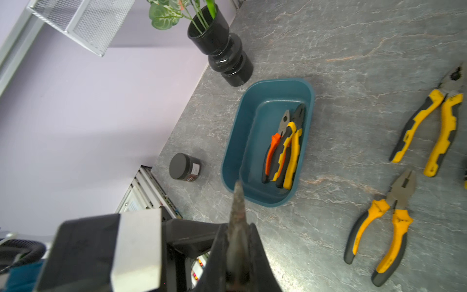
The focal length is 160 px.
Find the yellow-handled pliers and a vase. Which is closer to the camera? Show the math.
Yellow-handled pliers: at (402, 187), depth ~ 24.3 cm
Vase: at (219, 44), depth ~ 38.5 cm
Compare the depths: 24.3 < 38.5
Closer: yellow-handled pliers
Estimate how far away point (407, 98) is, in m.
0.285
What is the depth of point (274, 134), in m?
0.385
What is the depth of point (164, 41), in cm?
55.4
